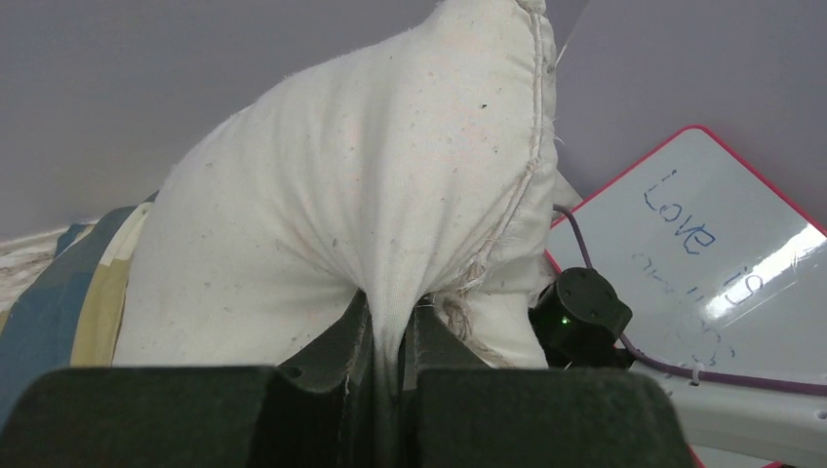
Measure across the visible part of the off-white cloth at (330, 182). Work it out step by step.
Actual size ≈ 15.4 cm
Edges: (183, 160), (550, 216)
Size in the image = √((550 - 183)² + (216 - 160)²) = 371 px
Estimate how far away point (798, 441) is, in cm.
26.9
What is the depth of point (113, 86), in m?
0.478
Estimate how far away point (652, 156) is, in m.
0.654
